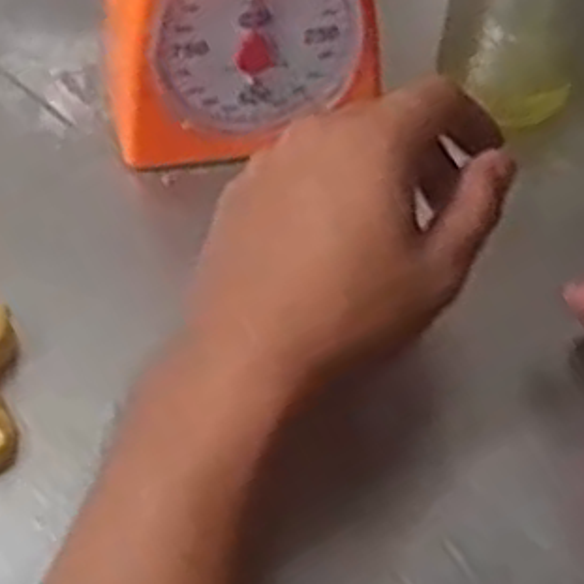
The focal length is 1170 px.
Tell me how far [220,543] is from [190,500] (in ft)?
0.05

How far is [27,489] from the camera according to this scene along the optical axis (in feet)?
1.45

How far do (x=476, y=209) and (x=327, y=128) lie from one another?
0.06 meters

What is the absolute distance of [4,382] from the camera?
18.12 inches

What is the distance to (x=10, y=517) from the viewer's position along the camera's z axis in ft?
1.42

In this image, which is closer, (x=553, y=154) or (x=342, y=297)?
(x=342, y=297)

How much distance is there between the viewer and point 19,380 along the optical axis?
466 mm

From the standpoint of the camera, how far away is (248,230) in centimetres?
39.2

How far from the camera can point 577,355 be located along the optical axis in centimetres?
50.8

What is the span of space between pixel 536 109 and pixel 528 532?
0.22m

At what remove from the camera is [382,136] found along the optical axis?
0.40m

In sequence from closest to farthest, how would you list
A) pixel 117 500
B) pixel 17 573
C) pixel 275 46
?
pixel 117 500 → pixel 17 573 → pixel 275 46

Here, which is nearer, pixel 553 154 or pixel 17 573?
pixel 17 573

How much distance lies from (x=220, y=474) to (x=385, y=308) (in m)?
0.08

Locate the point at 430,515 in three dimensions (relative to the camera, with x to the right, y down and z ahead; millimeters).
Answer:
(52, 84, 442)

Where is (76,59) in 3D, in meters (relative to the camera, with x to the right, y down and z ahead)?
(-0.108, -0.117, 0.578)

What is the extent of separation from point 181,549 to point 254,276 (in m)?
0.09

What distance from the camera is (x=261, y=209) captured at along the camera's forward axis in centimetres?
39.6

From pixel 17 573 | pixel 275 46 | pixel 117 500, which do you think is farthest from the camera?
pixel 275 46

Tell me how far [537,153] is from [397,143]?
0.18 meters

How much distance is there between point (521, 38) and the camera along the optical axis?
0.53 metres

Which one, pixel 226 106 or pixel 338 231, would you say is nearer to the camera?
pixel 338 231

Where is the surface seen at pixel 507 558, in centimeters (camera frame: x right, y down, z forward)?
(7.9, 9.8, 43.7)
